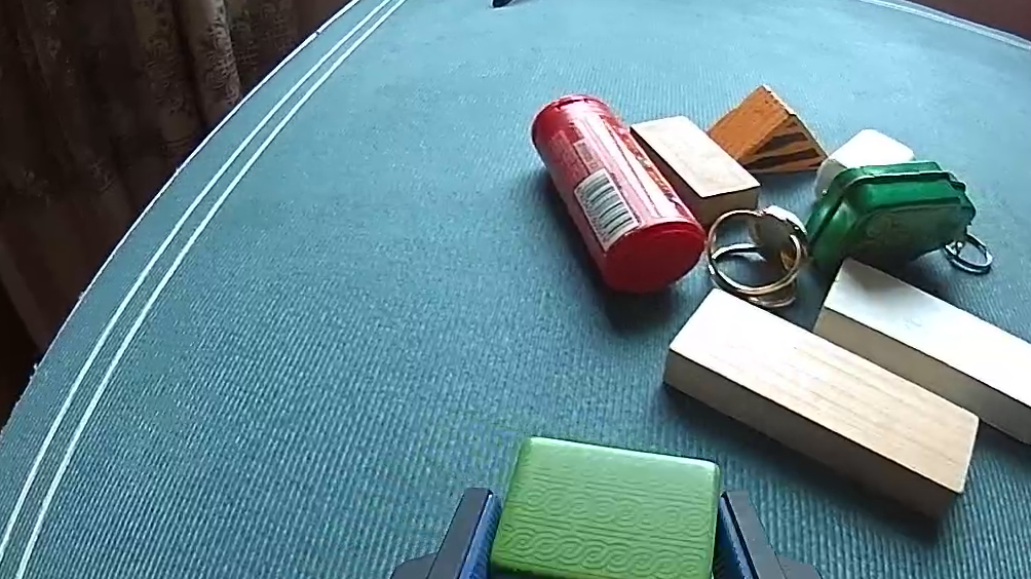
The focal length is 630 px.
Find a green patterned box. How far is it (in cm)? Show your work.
Pixel: (609, 531)
Edge pixels: (501, 515), (713, 546)
Size in pixels = √((713 - 501)² + (546 - 515)²) = 214 px
True size ≈ 3.7 cm
Distance = focal length · true size / size in pixels = 630 · 3.7 / 214 = 10.9 cm
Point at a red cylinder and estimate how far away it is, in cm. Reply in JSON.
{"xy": [643, 239], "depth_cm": 18.5}
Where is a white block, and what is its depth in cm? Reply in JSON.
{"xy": [888, 322], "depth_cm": 17.9}
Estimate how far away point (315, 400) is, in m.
0.170
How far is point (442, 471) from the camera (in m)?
0.158
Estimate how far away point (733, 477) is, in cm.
16.0
